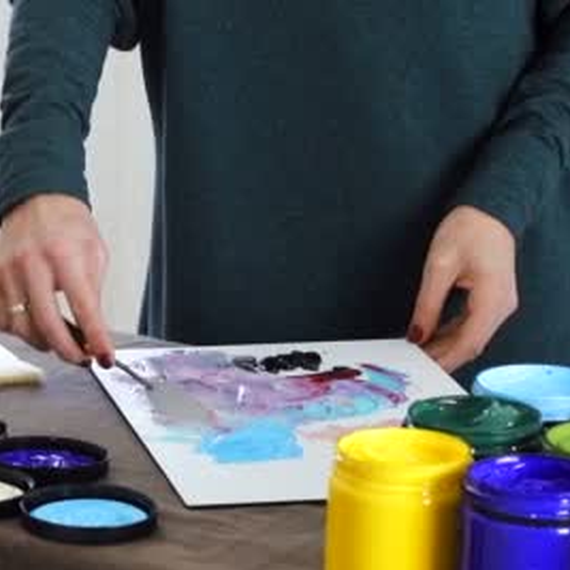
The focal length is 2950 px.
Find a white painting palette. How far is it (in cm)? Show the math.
Location: (265, 413)
Edges: (137, 430), (457, 387)
Size in the image = sqrt((457 - 137)**2 + (430 - 387)**2) = 323 px
Physical size ~ 21.2 cm
Distance from the camera = focal length * physical size / size in the image = 2950 * 21.2 / 323 = 193.6 cm
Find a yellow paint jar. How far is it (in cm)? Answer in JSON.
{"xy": [396, 519], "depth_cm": 161.6}
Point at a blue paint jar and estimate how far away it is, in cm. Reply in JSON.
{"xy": [530, 549], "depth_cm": 157.8}
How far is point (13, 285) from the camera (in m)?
1.948
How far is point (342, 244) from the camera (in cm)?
218.9
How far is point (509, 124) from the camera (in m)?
2.113
